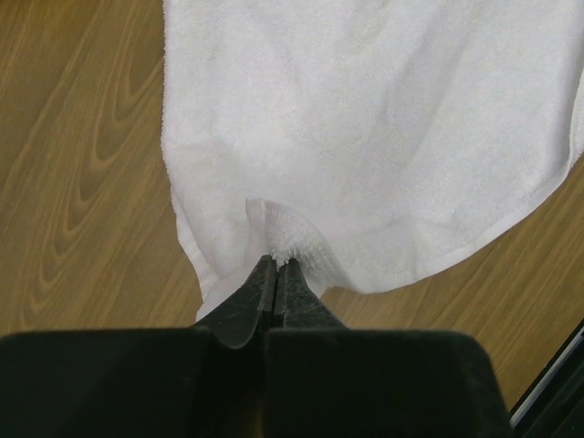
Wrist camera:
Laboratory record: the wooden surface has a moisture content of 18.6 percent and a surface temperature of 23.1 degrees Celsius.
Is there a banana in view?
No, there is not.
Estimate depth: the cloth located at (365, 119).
0.252 metres.
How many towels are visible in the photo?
There is one towel visible.
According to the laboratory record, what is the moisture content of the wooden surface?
The moisture content of the wooden surface is 18.6 percent.
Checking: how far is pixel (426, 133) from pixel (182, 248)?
0.203 metres.
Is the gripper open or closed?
It is closed.
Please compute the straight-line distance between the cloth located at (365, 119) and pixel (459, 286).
0.149 metres.
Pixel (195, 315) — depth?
0.291 metres.
